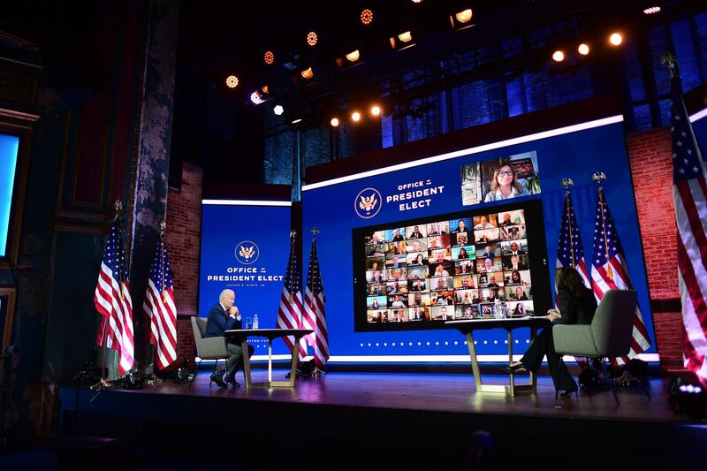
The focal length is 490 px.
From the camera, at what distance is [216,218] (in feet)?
32.3

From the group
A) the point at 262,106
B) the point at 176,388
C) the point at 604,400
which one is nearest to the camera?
the point at 604,400

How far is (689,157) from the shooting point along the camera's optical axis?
3.14 metres

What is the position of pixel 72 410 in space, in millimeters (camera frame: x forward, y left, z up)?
(5621, 3251, -2021)

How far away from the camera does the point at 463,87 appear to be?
1159cm

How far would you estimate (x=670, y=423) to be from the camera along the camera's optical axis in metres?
2.47

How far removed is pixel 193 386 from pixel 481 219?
489 centimetres

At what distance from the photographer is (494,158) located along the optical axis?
7891 mm

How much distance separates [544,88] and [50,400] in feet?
34.8

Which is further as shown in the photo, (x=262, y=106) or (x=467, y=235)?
(x=262, y=106)

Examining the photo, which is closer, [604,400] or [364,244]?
[604,400]

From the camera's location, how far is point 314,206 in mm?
9711

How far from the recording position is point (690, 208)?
306cm

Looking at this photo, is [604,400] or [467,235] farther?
[467,235]

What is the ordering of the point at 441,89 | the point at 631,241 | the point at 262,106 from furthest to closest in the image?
the point at 262,106, the point at 441,89, the point at 631,241

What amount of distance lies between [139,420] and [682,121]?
533 cm

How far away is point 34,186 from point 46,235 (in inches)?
25.8

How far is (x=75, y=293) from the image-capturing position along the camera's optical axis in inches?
248

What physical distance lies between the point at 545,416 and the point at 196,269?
791 cm

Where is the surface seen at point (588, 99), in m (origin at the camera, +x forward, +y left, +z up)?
(7.30, -3.52, 2.04)

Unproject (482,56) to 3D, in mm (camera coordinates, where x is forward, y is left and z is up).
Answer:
(10867, -2871, 4006)

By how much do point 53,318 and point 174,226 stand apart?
11.1ft

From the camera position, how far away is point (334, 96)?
33.3 feet
